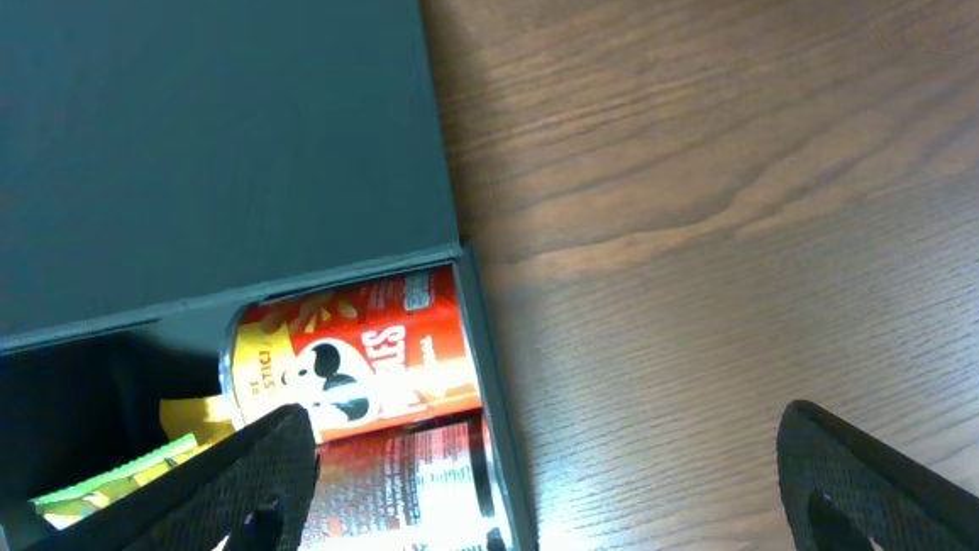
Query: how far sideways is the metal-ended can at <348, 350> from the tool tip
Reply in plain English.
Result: The horizontal offset in the image from the tool tip to the metal-ended can at <348, 350> is 3.0 in to the left.
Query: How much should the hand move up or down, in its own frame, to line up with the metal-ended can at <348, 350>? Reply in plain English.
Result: For the arm to point straight at the metal-ended can at <348, 350>, its up/down shift in the gripper frame is 2.4 in down.
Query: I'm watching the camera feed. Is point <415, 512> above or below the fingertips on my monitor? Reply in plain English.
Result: In the photo, point <415, 512> is below the fingertips.
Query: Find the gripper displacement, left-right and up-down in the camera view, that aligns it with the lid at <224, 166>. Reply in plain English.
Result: The horizontal and vertical correction to target the lid at <224, 166> is 5.0 in to the left and 0.3 in up.
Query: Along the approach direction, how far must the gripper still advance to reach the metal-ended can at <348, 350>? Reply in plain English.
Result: The forward distance from the fingertips along the gripper's pointing direction to the metal-ended can at <348, 350> is 4.4 in.
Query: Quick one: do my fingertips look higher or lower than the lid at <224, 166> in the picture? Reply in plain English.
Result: In the picture, the fingertips appear lower than the lid at <224, 166>.
